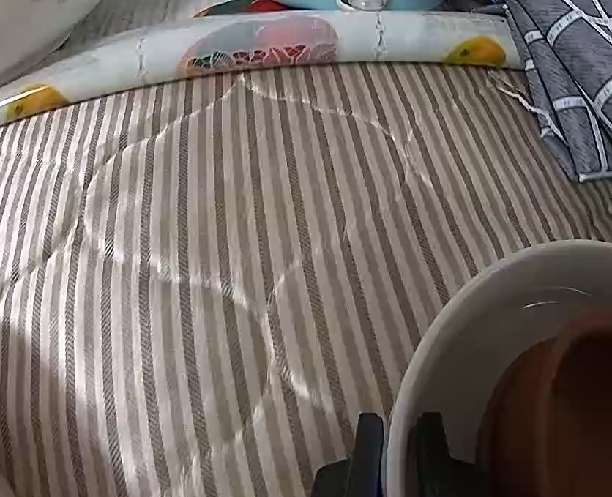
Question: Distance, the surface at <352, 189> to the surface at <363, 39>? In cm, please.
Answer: ~9.0 cm

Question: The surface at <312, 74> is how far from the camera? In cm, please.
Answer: ~23.2 cm

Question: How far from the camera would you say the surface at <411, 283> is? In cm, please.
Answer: ~16.8 cm

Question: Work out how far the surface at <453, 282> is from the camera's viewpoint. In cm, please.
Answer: ~16.9 cm

